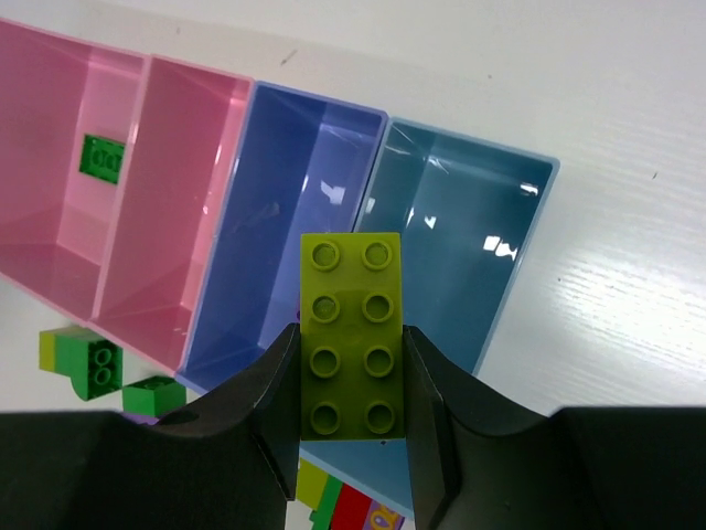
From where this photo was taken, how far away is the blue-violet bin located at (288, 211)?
From where the picture was taken, the blue-violet bin located at (288, 211) is about 28.0 centimeters away.

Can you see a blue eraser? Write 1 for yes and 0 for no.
0

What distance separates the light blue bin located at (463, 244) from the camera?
The z-distance from the camera to the light blue bin located at (463, 244) is 24.8 centimeters.

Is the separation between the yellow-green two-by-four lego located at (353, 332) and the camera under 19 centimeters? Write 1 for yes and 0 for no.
1

